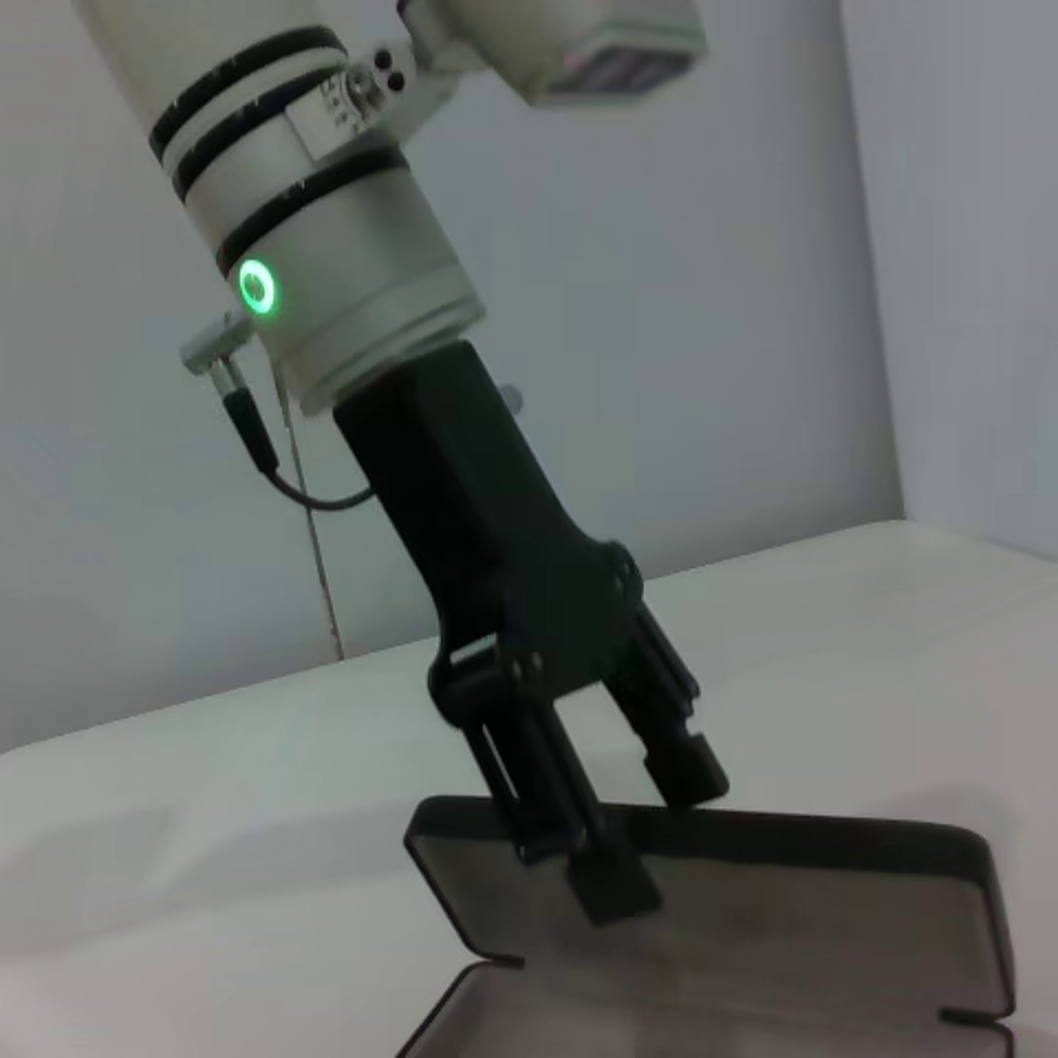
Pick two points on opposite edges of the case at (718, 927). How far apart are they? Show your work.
Actual span ~ 16.0 cm
Opposite edges: (455, 927), (1006, 927)
Span in the image = 1006 - 455 = 551 px
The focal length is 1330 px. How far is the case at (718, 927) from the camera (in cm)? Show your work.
Distance from the camera = focal length * actual span / span in the image = 1330 * 16.0 / 551 = 38.6 cm
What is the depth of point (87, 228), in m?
0.732
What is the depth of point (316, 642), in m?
0.811
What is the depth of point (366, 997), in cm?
46.7
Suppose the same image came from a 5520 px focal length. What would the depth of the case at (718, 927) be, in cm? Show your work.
Distance from the camera = focal length * actual span / span in the image = 5520 * 16.0 / 551 = 160.3 cm
